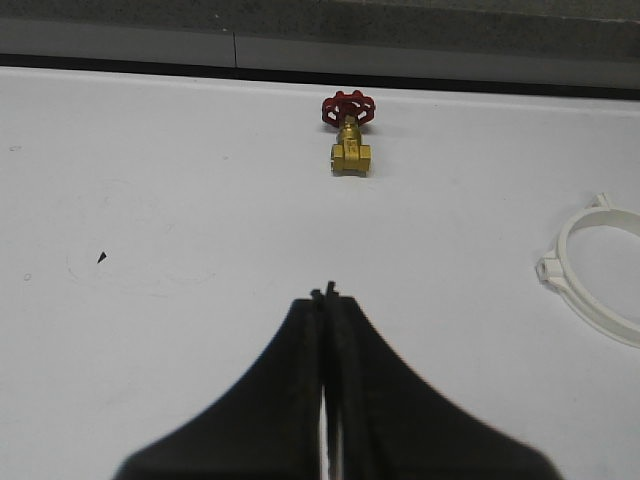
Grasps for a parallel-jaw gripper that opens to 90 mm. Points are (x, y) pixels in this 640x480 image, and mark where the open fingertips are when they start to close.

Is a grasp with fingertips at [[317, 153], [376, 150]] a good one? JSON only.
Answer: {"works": true}

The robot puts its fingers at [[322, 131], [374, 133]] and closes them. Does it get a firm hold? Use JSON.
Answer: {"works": true}

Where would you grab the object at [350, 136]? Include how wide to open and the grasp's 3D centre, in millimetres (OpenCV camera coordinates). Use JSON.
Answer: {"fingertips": [[325, 134], [370, 134]], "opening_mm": 43, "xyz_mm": [26, -78, 460]}

